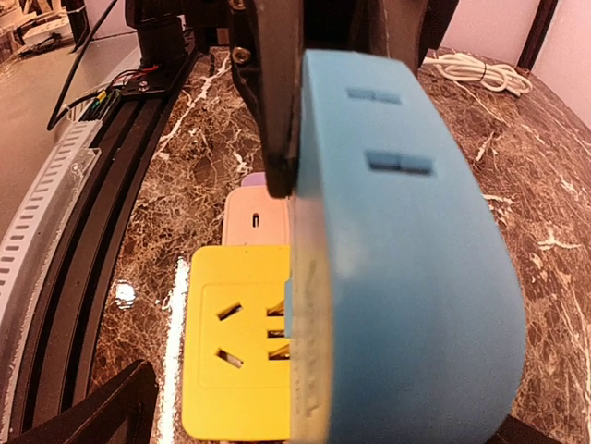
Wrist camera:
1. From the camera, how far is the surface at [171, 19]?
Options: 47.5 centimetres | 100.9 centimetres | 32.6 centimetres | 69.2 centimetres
32.6 centimetres
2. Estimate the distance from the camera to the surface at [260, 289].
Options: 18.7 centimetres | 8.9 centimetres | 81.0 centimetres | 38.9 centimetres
8.9 centimetres
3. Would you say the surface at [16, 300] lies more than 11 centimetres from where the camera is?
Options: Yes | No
Yes
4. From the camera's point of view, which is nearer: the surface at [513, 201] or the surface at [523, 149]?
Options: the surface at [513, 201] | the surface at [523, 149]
the surface at [513, 201]
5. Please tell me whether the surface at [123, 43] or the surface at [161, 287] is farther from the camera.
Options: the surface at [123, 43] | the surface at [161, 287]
the surface at [123, 43]
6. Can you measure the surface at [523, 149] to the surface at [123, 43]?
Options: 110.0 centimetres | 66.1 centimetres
66.1 centimetres
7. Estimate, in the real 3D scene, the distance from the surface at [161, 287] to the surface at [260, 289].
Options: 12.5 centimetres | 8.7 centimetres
12.5 centimetres
